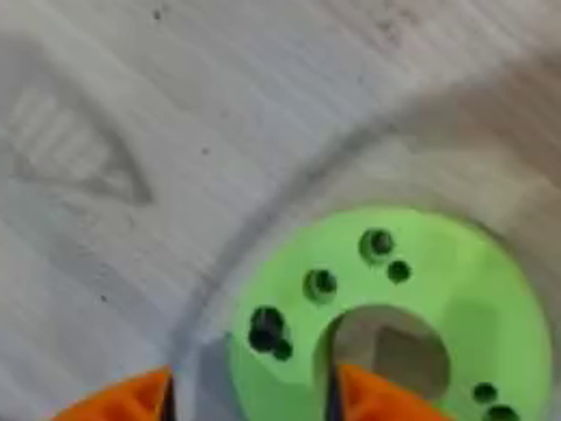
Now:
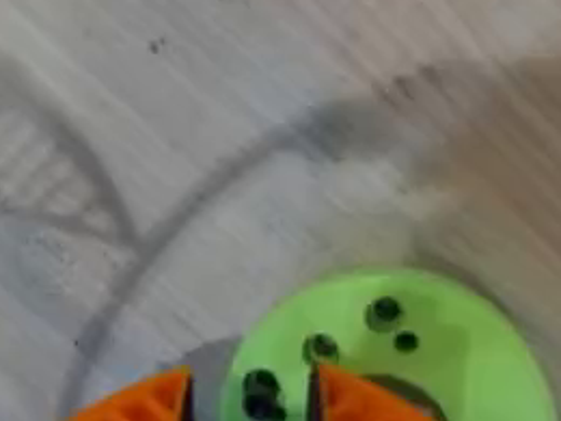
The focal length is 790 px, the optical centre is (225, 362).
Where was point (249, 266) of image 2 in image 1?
[255, 214]
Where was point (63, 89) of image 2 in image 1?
[79, 62]
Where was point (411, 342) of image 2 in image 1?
[405, 271]
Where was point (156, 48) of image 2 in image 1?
[159, 16]
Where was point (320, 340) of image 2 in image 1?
[322, 276]
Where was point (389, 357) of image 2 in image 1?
[386, 286]
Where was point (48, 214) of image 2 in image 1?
[71, 180]
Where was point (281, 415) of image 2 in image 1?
[287, 349]
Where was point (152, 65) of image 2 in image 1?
[157, 33]
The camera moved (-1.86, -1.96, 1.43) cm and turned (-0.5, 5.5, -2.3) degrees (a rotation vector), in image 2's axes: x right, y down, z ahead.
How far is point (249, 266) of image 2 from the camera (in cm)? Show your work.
In image 1: (255, 214)
Lens distortion: small
Corrected for the turn = (255, 214) rotated by (0.5, -5.5, 2.3) degrees = (185, 207)
Disparity in x = 185 - 249 = -64 px
Pixels from centre = 185 - 225 = -40 px
Depth = (focal length × move right - pixels from centre × move ahead) / disparity = (790 × (-1.86) - (-40) × 1.43) / (-64) = (-1469.4 - (-57.2)) / (-64) = -1412.2 / (-64) = 22.1 cm
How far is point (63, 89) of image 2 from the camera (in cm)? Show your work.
In image 1: (79, 62)
Lens distortion: small
Corrected for the turn = (79, 62) rotated by (0.5, -5.5, 2.3) degrees = (11, 40)
Disparity in x = 11 - 63 = -52 px
Pixels from centre = 11 - 225 = -214 px
Depth = (focal length × move right - pixels from centre × move ahead) / disparity = (790 × (-1.86) - (-214) × 1.43) / (-52) = (-1469.4 - (-306.02)) / (-52) = -1163.38 / (-52) = 22.4 cm
